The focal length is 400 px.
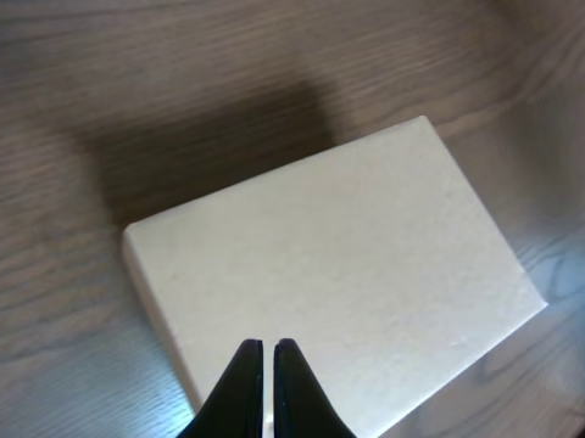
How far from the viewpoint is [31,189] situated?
0.241 metres

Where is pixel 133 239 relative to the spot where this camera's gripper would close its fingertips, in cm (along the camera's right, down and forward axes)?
(-6.5, -2.5, 7.9)

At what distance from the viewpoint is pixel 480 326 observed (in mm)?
248

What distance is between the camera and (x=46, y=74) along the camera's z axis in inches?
9.80

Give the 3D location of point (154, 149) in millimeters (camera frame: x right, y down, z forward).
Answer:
(-99, -50, 278)

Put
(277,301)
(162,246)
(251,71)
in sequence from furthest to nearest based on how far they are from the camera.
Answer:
1. (251,71)
2. (277,301)
3. (162,246)

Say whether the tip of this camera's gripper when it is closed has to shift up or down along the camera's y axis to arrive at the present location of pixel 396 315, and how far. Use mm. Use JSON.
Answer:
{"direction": "down", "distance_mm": 21}

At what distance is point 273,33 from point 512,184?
0.304m

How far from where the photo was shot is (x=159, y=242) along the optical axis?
0.178 metres

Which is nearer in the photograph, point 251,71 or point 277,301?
point 277,301

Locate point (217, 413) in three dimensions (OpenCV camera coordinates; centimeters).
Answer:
(-1.2, 3.0, 5.9)

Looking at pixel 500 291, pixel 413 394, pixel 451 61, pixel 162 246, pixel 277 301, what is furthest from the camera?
pixel 451 61

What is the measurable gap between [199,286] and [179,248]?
20mm

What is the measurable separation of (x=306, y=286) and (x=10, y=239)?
0.613 ft

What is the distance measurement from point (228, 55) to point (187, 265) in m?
0.195

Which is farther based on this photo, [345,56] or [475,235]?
[345,56]

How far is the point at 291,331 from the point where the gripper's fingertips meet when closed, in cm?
11.0

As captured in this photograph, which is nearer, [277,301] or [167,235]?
[167,235]

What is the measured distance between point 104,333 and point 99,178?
105mm

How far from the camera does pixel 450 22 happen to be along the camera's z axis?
1.374 feet

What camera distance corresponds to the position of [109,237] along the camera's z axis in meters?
0.261

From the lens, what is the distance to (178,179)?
28.4cm

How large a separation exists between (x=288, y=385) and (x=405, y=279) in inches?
7.05

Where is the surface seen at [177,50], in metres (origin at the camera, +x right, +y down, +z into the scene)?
(-0.086, -0.126, 0.289)

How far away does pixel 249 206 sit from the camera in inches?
7.82

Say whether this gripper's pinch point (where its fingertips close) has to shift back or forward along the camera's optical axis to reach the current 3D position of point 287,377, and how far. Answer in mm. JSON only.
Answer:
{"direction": "back", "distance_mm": 23}

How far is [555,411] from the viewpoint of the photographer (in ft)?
1.488
